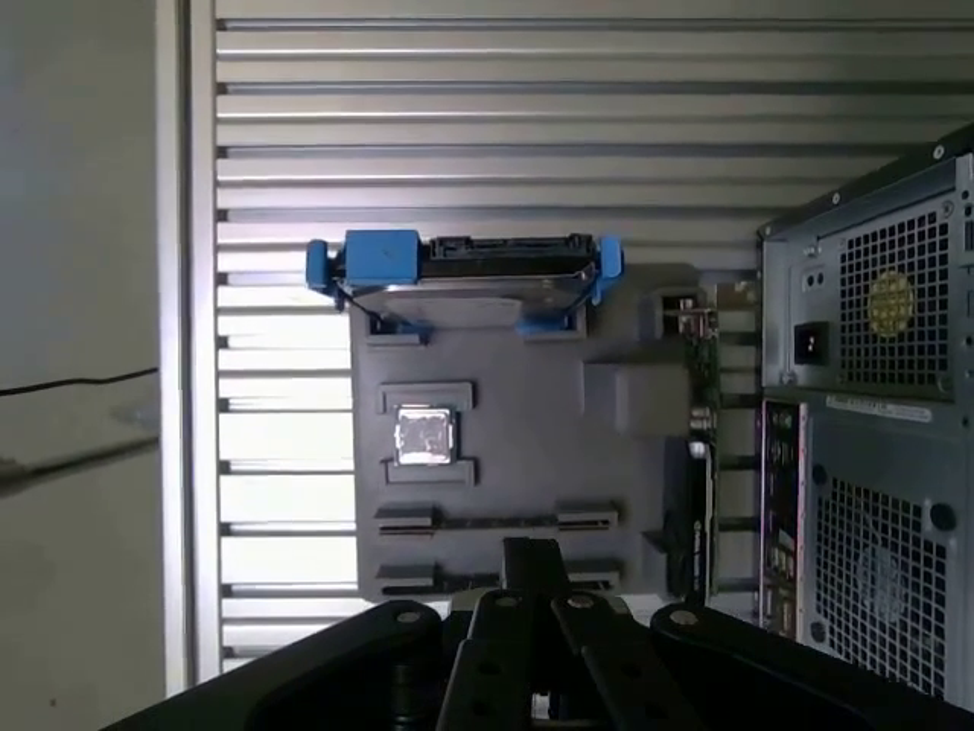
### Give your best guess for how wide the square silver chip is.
~3.5cm

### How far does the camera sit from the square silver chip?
~36.0cm

